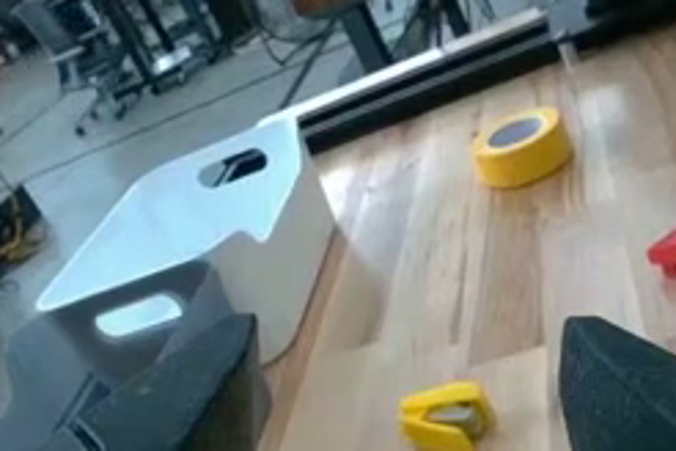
Side to side, the width of the yellow roll is about 5.7 cm.
The photo places the yellow roll at a depth of 56.2 cm.
